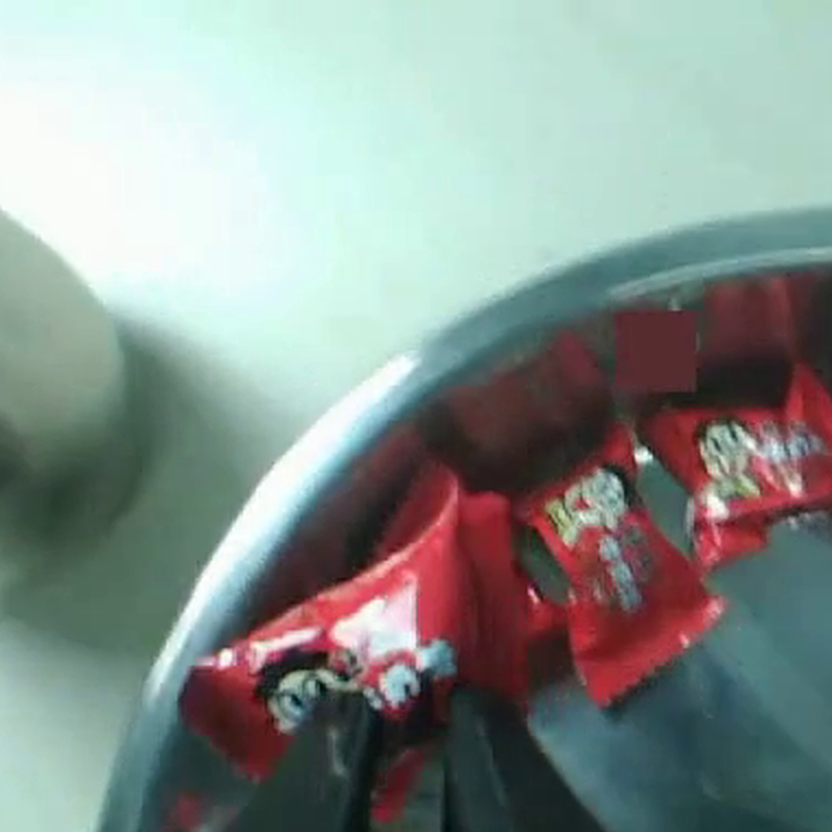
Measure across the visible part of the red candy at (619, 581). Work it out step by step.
True size ≈ 3.6 cm
Edge pixels: (563, 480), (665, 664)
Size in pixels = sqrt((665 - 563)^2 + (664 - 480)^2) = 210 px
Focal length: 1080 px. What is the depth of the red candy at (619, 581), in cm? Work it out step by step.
Depth = focal length * true size / size in pixels = 1080 * 3.6 / 210 = 18.5 cm
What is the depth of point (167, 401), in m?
0.22
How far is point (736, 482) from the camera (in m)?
0.18
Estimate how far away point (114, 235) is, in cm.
22.7
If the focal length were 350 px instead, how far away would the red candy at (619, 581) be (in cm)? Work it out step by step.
Depth = focal length * true size / size in pixels = 350 * 3.6 / 210 = 6.0 cm
